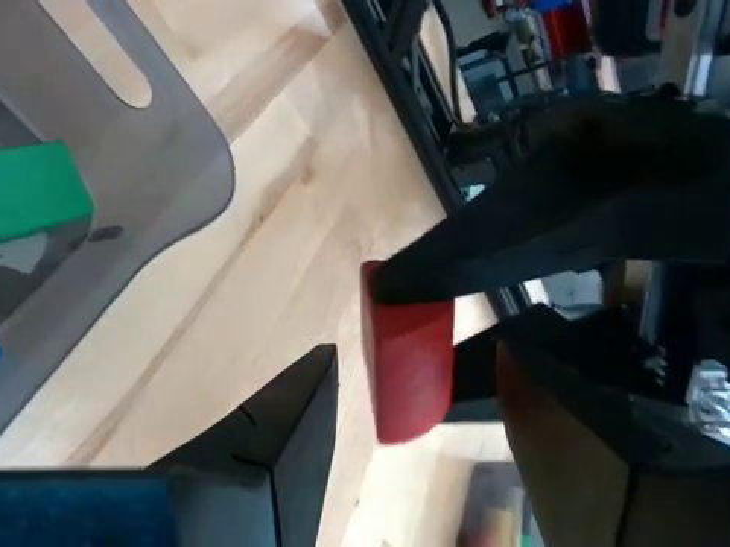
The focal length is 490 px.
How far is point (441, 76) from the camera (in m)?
0.513
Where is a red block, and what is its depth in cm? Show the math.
Pixel: (409, 331)
Edge pixels: (365, 353), (452, 349)
Size in pixels = √((452 - 365)² + (353 - 349)²) = 87 px
True size ≈ 2.0 cm
Distance = focal length · true size / size in pixels = 490 · 2.0 / 87 = 11.3 cm
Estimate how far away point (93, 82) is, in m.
0.222
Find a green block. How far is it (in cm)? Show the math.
Pixel: (23, 183)
Edge pixels: (12, 148), (38, 231)
Size in pixels = √((38 - 12)² + (231 - 148)²) = 87 px
True size ≈ 3.0 cm
Distance = focal length · true size / size in pixels = 490 · 3.0 / 87 = 16.9 cm
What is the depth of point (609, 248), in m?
0.110
